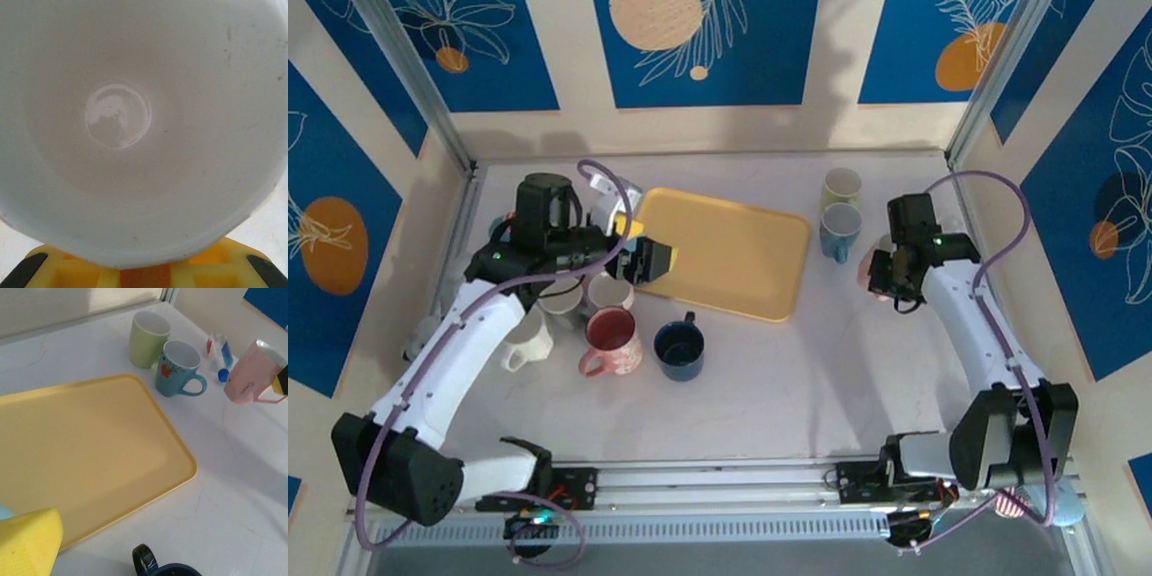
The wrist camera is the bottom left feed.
Measured from the fingertips, the tilted pink mug at x=246, y=381 is 382 mm away.
